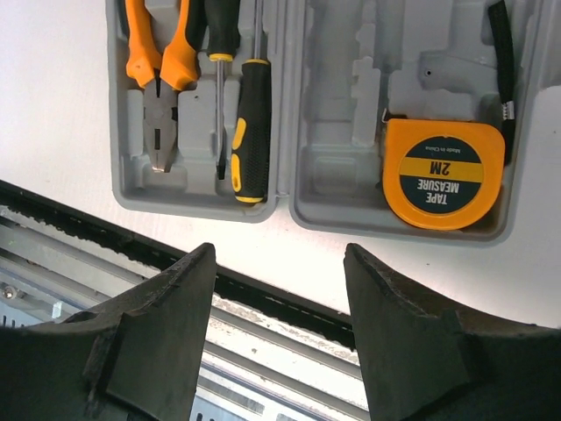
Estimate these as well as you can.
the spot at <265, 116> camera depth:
20.3 cm
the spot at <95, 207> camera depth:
27.6 cm
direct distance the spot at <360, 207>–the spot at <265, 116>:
7.8 cm
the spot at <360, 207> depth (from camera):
19.8 cm
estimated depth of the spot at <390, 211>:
19.0 cm
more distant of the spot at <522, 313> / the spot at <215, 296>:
The spot at <215, 296>
